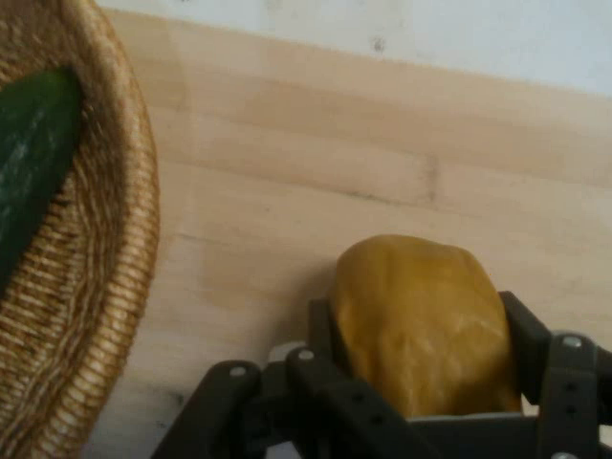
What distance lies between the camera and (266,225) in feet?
0.702

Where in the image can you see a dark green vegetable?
(30, 162)

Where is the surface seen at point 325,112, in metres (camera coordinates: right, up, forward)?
(0.007, 0.046, 0.229)

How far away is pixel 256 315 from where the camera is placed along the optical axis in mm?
203

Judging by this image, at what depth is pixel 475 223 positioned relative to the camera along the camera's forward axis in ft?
0.707

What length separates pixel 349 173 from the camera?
22.1cm

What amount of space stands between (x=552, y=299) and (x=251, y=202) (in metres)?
0.114

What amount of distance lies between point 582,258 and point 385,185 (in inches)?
2.99

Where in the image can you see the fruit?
(421, 321)

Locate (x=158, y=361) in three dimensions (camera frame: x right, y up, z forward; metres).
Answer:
(-0.050, -0.045, 0.198)

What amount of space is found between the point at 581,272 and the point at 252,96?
0.460ft

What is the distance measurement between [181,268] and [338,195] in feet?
0.209

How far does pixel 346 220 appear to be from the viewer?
215 millimetres

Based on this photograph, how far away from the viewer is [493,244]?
0.213m

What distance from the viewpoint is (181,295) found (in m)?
0.205

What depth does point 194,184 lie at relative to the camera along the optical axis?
0.717 ft
